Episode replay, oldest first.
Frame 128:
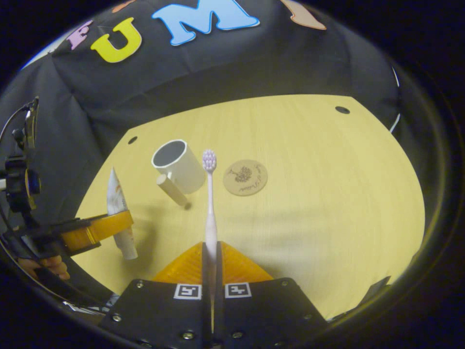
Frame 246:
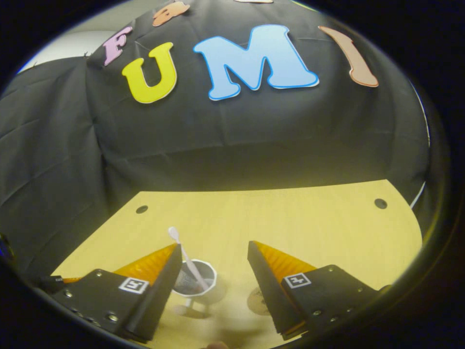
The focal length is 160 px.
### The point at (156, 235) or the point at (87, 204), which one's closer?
the point at (156, 235)

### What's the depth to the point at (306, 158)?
467 mm

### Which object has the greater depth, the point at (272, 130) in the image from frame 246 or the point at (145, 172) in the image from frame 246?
the point at (145, 172) in the image from frame 246

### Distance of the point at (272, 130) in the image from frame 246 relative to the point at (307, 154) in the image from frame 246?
141 mm

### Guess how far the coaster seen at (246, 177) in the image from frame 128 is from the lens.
315 mm

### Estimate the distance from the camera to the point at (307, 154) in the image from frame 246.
460 mm

